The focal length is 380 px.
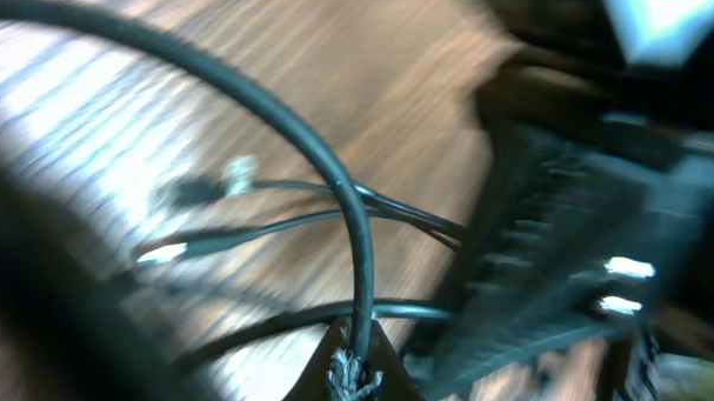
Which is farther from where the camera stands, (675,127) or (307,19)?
(307,19)

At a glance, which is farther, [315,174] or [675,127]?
[315,174]

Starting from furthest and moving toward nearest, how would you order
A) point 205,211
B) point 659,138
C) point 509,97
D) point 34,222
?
1. point 205,211
2. point 34,222
3. point 509,97
4. point 659,138

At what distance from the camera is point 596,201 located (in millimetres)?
86

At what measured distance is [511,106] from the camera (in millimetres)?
111

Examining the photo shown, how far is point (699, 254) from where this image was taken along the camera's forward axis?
99mm

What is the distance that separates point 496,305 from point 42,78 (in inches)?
6.89

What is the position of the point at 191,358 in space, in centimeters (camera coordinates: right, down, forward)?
(-7.1, 6.7, 16.3)

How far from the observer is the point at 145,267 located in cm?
15.6

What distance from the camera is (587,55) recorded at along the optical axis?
98mm

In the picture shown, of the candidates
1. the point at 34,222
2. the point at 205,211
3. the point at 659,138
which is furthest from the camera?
the point at 205,211

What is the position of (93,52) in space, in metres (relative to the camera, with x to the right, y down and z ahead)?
(-0.106, -0.060, 0.153)

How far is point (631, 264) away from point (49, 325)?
182mm

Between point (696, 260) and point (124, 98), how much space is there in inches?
8.08

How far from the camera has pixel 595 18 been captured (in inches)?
3.08

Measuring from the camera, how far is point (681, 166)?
0.270 feet

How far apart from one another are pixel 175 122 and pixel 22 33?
58 millimetres

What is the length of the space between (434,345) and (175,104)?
0.147m

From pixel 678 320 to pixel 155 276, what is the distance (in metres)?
0.184

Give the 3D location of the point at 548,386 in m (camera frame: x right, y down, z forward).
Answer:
(0.168, 0.163, 0.330)

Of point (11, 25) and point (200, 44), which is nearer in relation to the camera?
point (11, 25)

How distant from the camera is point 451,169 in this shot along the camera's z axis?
0.282 metres

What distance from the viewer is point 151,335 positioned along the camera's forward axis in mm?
155
